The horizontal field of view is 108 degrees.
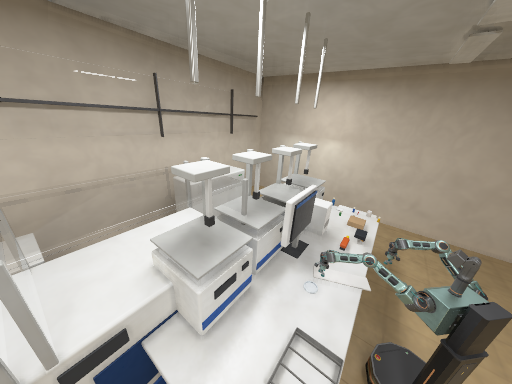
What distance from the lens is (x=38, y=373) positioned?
85.8cm

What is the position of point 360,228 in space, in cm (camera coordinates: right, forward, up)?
(151.9, 270.9, -53.0)

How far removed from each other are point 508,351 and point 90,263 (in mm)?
4254

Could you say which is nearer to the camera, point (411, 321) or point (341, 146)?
point (411, 321)

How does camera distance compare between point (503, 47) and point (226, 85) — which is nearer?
point (503, 47)

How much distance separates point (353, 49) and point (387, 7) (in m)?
1.196

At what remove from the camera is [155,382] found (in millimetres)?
1465

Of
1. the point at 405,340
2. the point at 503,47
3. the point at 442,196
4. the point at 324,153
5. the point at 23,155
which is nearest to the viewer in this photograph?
the point at 405,340

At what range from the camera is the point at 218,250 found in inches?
52.88

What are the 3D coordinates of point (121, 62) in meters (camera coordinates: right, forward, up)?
(-1.963, 2.721, 1.890)

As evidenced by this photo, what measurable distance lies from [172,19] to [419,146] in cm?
469.6

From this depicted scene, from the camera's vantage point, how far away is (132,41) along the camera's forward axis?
2756 mm

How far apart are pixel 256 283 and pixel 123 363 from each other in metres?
1.037

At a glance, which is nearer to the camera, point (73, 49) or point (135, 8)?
point (135, 8)

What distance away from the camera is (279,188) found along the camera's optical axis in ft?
8.517

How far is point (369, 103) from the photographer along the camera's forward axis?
402.0 centimetres

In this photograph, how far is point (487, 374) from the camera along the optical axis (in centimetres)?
182.5

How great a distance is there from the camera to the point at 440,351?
122.3cm

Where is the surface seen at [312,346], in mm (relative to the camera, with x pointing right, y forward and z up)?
(389, 1282, -1063)

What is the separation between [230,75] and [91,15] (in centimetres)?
253.2

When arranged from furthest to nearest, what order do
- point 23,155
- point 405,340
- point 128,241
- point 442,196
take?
point 442,196
point 23,155
point 405,340
point 128,241

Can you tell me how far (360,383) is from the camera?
1.704 metres

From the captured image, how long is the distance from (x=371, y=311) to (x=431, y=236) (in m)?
2.875
